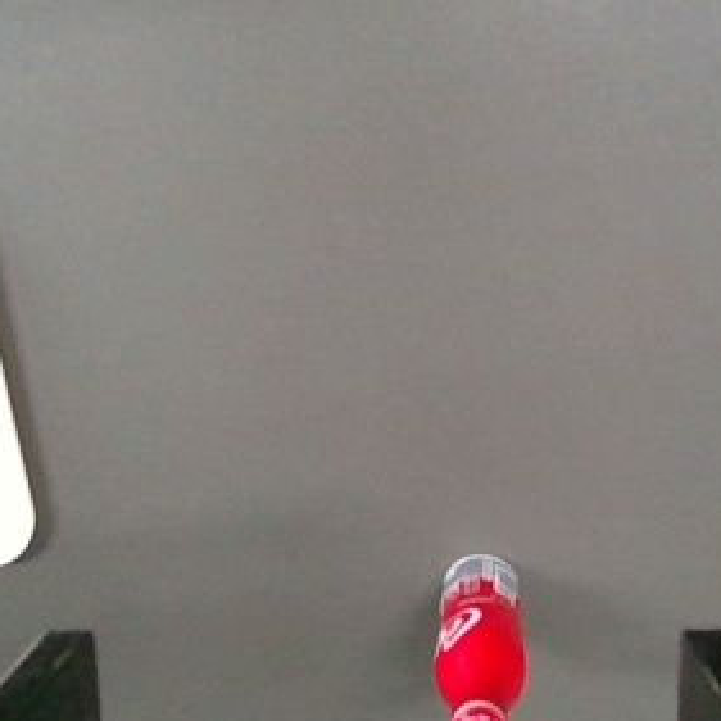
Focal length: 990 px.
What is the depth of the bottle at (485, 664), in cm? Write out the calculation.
Real span ≈ 5.3 cm
Endpoints: (434, 664), (524, 664)
Span in the image = 524 − 434 = 90 px
Distance = focal length × real span / span in the image = 990 × 5.3 / 90 = 58.3 cm
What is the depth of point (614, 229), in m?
0.63
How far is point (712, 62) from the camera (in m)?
0.61
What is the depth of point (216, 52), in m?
0.62
